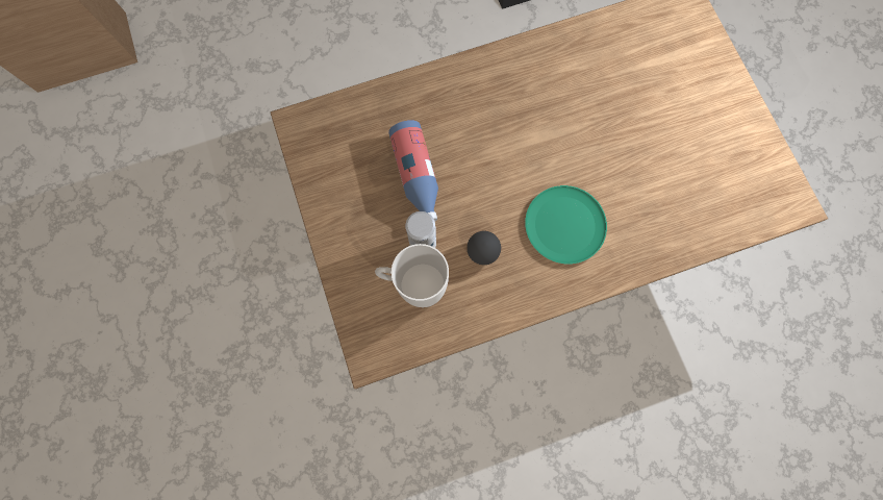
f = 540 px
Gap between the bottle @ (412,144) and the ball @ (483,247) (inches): 2.9 in
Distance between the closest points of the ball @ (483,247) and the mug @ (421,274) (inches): 2.2 in
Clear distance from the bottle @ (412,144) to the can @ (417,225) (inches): 0.3 in
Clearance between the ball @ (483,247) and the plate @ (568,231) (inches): 2.5 in
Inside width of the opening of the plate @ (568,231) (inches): 6.3 in
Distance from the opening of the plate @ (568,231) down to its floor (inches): 0.4 in
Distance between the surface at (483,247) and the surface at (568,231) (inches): 7.6 in
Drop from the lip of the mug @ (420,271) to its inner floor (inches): 5.2 in
